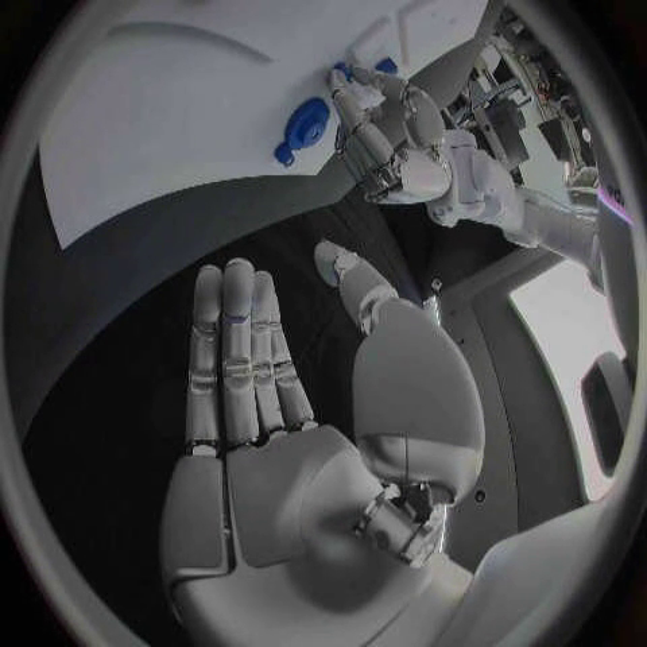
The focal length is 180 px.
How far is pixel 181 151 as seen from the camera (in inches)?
3.48

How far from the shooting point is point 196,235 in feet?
0.67

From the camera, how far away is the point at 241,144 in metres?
0.13

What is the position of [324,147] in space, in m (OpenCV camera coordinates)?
(0.008, -0.233, 0.246)

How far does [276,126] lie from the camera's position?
0.14 meters

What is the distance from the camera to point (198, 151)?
0.10 m

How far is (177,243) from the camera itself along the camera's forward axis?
18.2cm

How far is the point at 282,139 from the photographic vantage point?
6.46 inches

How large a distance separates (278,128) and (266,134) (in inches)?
0.59

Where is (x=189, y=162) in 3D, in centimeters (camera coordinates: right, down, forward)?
(-10.6, -10.6, 10.3)

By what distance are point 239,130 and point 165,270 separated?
0.18 meters

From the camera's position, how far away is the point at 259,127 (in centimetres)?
12.7

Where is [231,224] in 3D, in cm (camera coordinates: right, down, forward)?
(-14.4, -13.1, 26.1)

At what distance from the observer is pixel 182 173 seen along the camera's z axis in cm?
10.6
